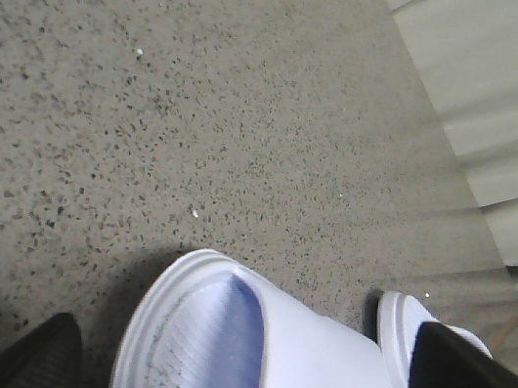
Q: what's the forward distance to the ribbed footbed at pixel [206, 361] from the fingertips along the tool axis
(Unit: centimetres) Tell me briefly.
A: Something like 6.0 centimeters.
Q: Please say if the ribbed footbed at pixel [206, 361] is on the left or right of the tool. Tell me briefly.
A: My answer: left.
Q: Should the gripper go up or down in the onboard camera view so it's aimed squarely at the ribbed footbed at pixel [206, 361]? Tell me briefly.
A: Camera frame says down.
